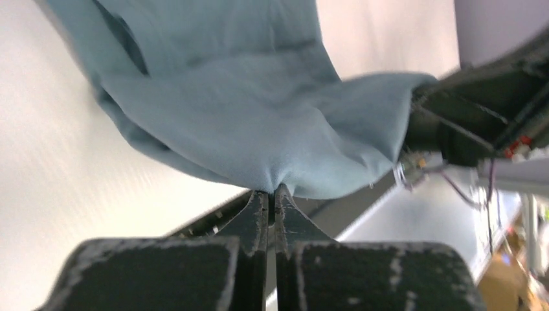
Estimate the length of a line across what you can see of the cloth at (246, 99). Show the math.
Real size: about 26.5 cm
Edge pixels: (98, 99), (410, 99)
Size in the image = 410 - 98 = 312 px
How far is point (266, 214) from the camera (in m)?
0.10
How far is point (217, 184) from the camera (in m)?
0.29
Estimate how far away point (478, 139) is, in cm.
24.0
